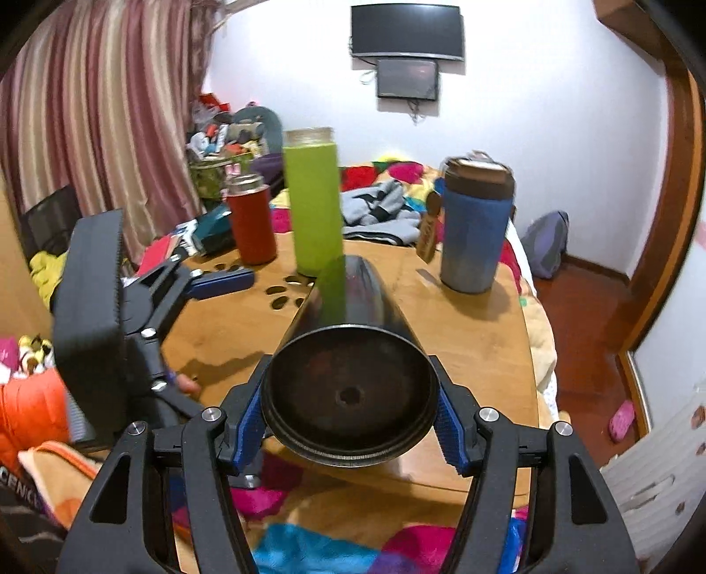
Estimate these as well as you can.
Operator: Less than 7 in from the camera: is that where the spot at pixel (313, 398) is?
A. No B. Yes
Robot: B. Yes
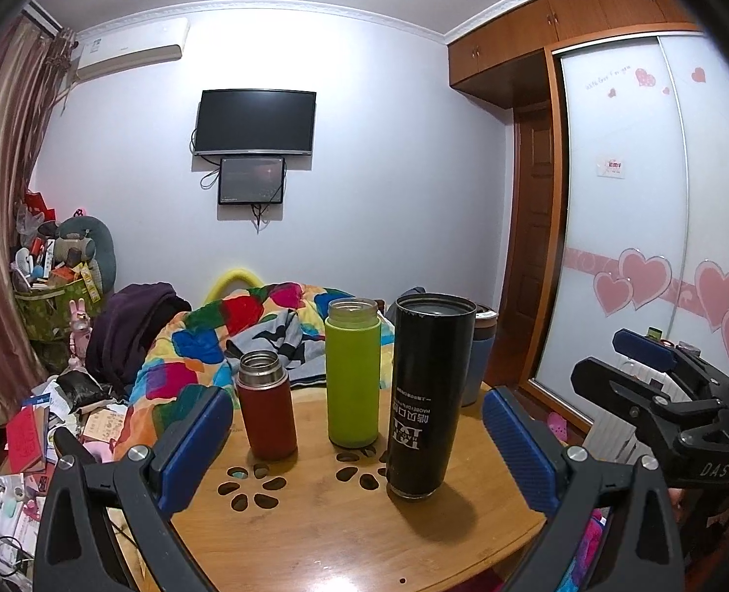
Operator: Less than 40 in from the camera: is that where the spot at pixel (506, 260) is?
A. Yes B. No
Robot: B. No
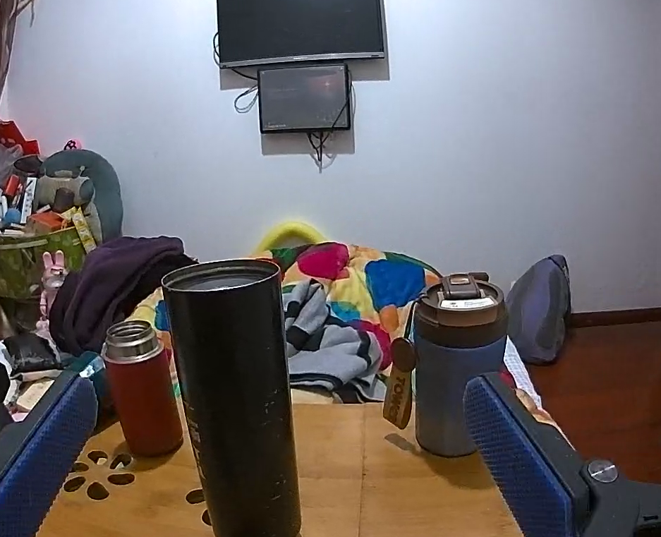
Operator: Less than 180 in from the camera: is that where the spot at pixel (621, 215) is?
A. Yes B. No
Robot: A. Yes
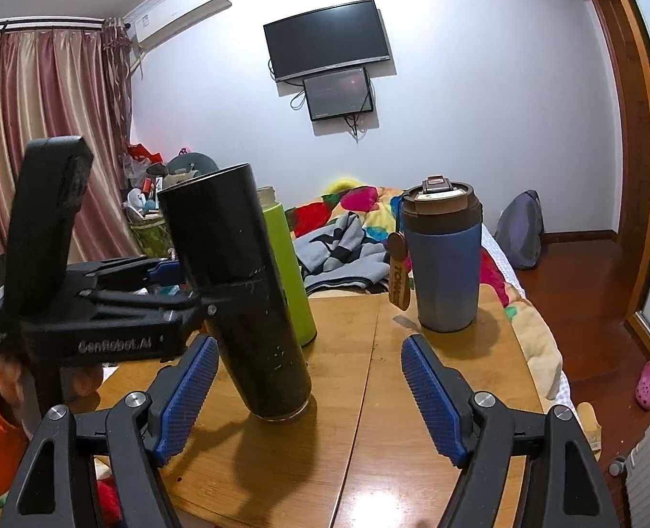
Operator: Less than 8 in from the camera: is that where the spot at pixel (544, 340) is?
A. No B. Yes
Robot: A. No
